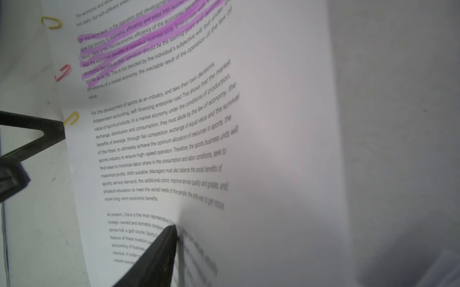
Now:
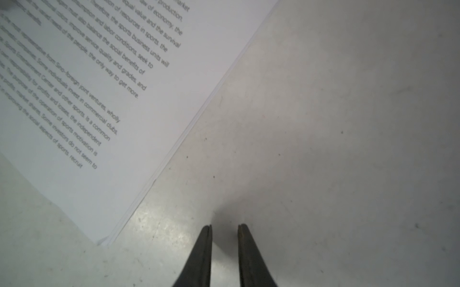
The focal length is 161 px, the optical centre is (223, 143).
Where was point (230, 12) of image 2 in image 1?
[111, 90]
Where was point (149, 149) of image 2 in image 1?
[90, 194]
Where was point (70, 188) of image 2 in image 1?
[59, 226]
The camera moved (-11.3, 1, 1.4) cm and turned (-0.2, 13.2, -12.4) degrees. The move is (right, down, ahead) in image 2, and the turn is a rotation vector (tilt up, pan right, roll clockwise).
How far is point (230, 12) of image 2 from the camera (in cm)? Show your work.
Same point in image 1: (111, 90)
Lens distortion: small, but non-square pixels can throw off triangulation
Depth ≈ 9.5 cm
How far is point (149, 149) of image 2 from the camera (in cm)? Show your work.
Same point in image 1: (90, 194)
Lens distortion: small
Without the rotation = (90, 194) rotated by (0.2, -13.2, 12.4) degrees = (0, 165)
Parallax in x = 0 - 149 = -149 px
Pixels from centre = 0 - 223 = -223 px
Depth = (focal length × move right - pixels from centre × move ahead) / parallax = (161 × (-11.3) - (-223) × 1.4) / (-149) = (-1819.3 - (-312.2)) / (-149) = -1507.1 / (-149) = 10.1 cm
